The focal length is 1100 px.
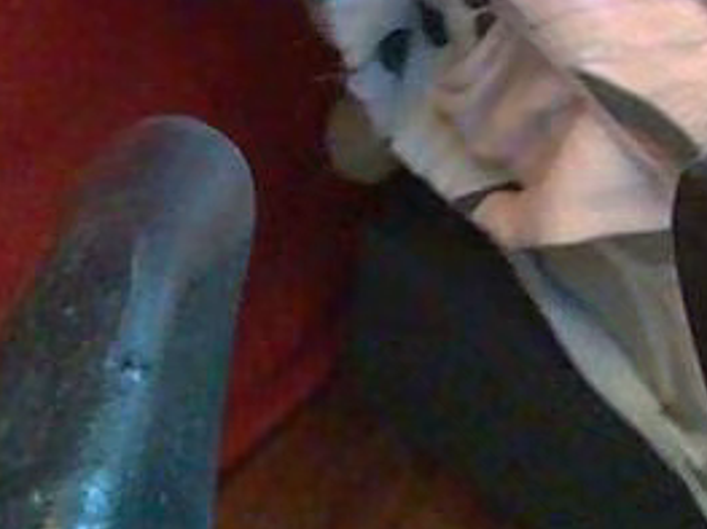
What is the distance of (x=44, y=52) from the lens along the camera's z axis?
37.7 centimetres

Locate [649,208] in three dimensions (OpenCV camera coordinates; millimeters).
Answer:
(87, -17, 316)

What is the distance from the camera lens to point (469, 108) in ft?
1.155

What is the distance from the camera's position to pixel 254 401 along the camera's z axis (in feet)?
2.080

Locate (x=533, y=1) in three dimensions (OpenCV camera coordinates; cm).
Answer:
(5.1, -7.5, 29.7)

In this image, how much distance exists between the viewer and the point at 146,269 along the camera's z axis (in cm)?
7.3

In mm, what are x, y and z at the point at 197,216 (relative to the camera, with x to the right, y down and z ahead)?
(-12, -4, 84)

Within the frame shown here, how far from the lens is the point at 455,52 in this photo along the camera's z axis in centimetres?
35.7

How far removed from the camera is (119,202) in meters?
0.082

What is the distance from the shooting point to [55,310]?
70 mm

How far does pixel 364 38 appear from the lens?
1.131 feet

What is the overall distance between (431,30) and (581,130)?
82 millimetres

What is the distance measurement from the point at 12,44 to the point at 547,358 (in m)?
0.254

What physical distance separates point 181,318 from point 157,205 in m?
0.012

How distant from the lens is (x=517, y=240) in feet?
1.132
